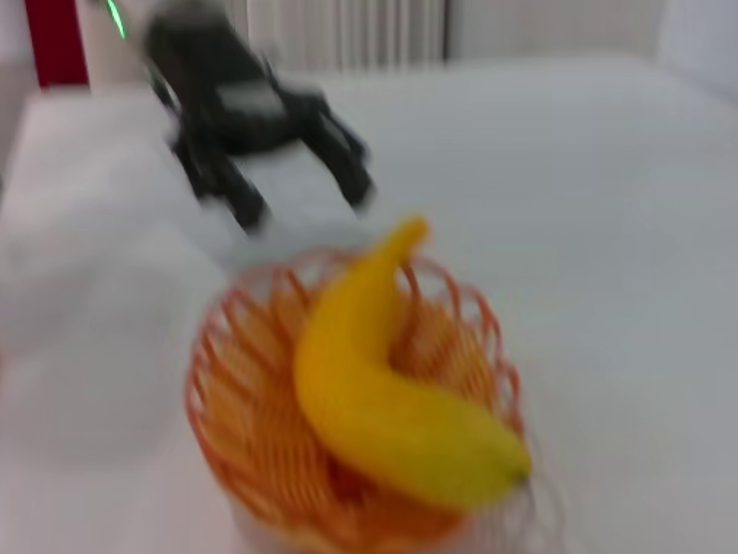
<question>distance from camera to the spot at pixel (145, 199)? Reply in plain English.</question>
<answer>Around 23.2 inches.</answer>
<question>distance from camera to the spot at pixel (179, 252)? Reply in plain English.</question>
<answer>Around 20.5 inches.</answer>
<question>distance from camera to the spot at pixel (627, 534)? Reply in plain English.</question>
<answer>Around 12.6 inches.</answer>
